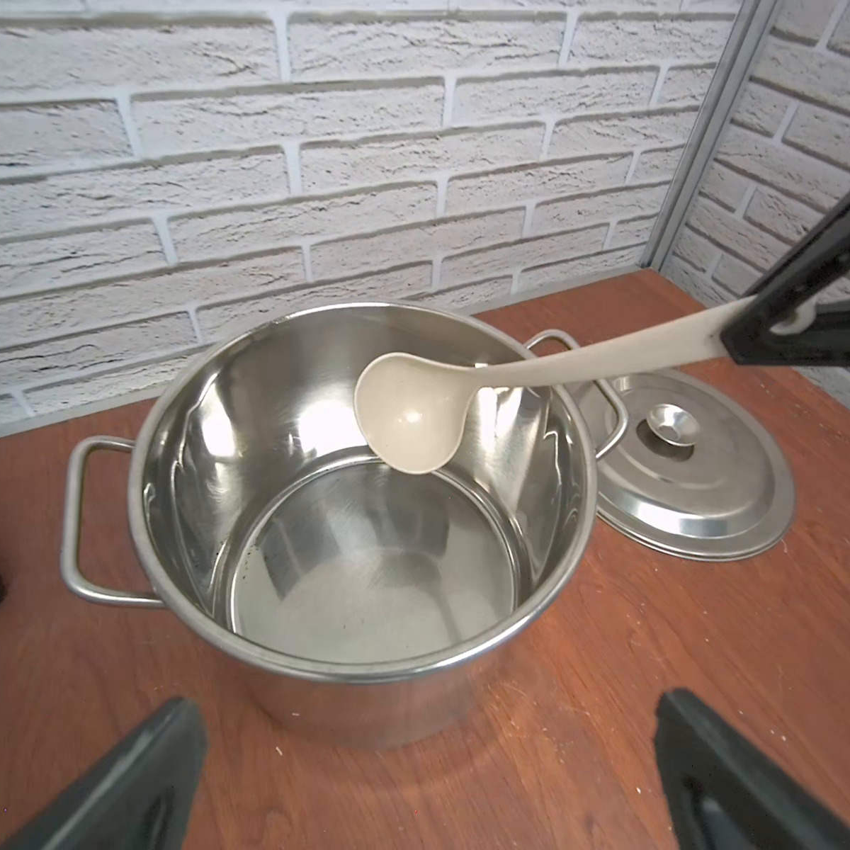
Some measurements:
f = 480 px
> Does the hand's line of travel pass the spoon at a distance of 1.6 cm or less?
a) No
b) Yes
a
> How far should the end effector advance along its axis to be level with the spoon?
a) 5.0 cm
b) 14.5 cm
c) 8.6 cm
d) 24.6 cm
d
